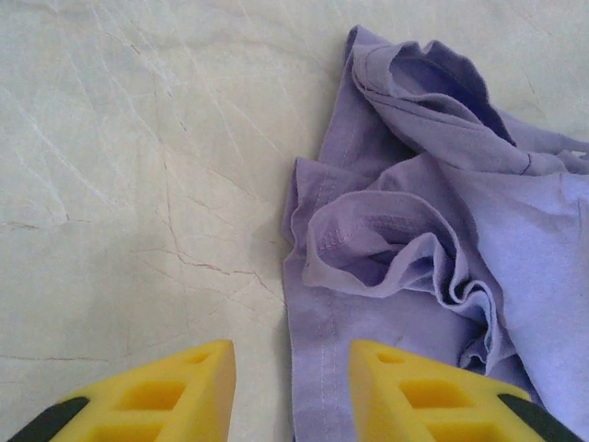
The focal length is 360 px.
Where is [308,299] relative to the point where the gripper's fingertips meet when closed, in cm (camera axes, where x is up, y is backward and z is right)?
(-0.3, -8.4, 0.9)

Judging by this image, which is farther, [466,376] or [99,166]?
[99,166]

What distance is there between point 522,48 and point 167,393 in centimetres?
33.1

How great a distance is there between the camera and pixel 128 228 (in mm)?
152

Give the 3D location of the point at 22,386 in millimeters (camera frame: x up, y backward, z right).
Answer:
(-61, -133, -99)

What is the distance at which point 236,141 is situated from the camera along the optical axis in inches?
6.89

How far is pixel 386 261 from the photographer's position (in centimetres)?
17.4

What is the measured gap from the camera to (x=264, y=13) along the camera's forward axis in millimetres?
188

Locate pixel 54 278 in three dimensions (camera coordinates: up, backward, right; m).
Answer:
(-0.022, -0.140, -0.092)

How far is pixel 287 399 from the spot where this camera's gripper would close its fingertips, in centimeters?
9.5

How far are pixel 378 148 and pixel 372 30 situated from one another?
0.255 feet

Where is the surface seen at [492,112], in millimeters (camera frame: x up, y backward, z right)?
(53, -173, 98)

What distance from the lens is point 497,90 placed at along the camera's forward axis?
10.09 inches

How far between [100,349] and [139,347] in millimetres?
15

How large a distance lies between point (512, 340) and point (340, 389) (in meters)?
0.096

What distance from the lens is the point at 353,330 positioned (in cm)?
17.5

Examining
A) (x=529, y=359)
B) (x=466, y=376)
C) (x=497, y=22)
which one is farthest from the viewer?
(x=497, y=22)

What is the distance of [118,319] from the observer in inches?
5.81

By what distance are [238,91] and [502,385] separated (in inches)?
6.29

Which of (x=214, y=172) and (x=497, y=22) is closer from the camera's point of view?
(x=214, y=172)

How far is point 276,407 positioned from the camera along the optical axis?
17.0 centimetres

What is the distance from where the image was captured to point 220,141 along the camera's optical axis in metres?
0.172

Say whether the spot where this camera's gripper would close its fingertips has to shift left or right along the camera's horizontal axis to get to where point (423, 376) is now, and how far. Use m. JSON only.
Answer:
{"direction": "right", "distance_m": 0.026}

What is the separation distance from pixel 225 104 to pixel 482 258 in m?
0.143

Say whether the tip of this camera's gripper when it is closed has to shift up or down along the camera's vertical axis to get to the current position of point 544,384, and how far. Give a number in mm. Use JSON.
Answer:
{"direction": "down", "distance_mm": 51}

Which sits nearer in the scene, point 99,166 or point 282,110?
point 99,166

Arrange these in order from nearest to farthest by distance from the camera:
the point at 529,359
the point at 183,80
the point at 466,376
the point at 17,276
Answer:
the point at 466,376 → the point at 17,276 → the point at 183,80 → the point at 529,359
